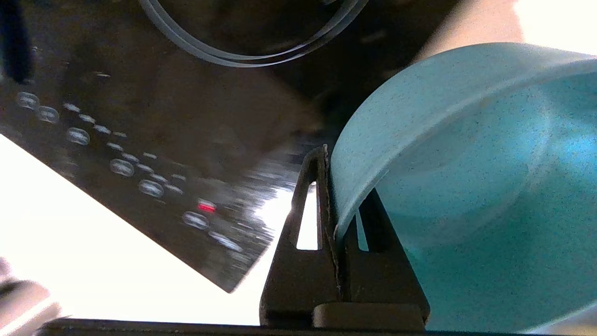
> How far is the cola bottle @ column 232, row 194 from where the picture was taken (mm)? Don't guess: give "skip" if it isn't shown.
skip
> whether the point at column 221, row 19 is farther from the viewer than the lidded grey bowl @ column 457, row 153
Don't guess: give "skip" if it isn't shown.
skip
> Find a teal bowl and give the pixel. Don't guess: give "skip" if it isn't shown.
column 466, row 186
